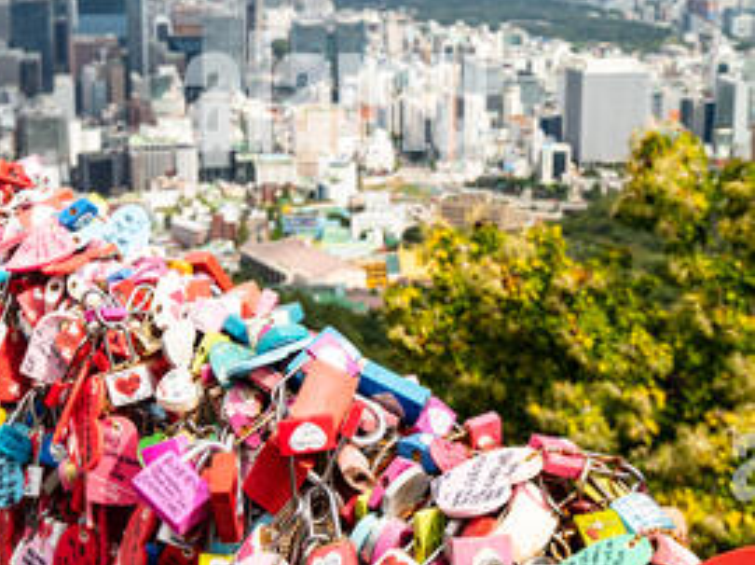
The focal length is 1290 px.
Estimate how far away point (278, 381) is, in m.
0.858
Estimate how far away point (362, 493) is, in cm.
81.2
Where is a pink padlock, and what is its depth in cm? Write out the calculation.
Position in the image: (174, 490)
Endpoints: (149, 465), (199, 521)
Apparent span = sqrt((199 - 149)^2 + (521 - 465)^2) = 75 px
Physical span ≈ 4.8 cm
Depth = focal length * physical span / apparent span = 1290 * 4.8 / 75 = 82.6 cm
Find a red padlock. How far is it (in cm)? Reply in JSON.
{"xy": [331, 558], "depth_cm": 76.0}
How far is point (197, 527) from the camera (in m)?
0.827
